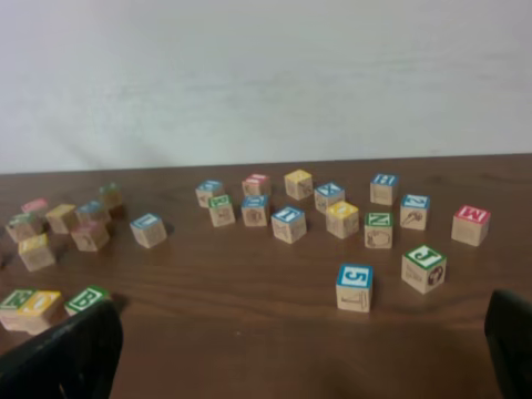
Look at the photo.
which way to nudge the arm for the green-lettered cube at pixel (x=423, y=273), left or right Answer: Right
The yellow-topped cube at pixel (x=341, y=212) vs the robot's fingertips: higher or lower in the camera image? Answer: Higher
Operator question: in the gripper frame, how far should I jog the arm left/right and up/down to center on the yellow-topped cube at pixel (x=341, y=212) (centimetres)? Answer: Right: 5.2 cm, down: 12.1 cm
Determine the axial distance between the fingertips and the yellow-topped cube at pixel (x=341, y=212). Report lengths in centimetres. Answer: 31.0 cm
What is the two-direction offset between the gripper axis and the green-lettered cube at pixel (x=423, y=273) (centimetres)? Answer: Right: 11.7 cm, down: 13.0 cm
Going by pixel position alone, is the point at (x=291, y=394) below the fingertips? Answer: Yes
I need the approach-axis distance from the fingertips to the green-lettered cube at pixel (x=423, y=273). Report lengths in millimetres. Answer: 202 mm
